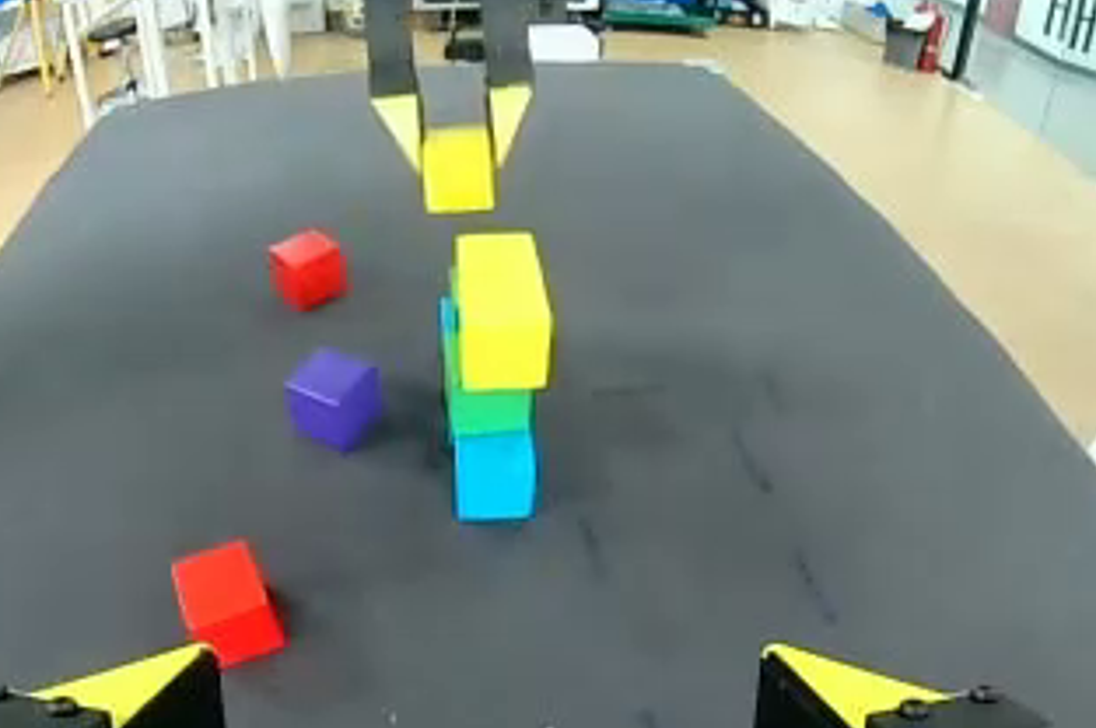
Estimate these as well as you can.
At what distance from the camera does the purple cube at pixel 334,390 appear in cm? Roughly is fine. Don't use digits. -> Thirty-one centimetres
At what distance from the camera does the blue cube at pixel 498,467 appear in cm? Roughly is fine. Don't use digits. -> Twenty-nine centimetres
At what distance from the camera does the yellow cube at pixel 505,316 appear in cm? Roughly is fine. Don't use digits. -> Twenty-five centimetres
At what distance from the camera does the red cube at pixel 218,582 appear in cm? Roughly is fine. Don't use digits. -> Twenty-four centimetres
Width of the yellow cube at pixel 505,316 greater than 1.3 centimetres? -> Yes
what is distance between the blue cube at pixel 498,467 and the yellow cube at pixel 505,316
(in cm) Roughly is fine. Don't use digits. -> Seven centimetres
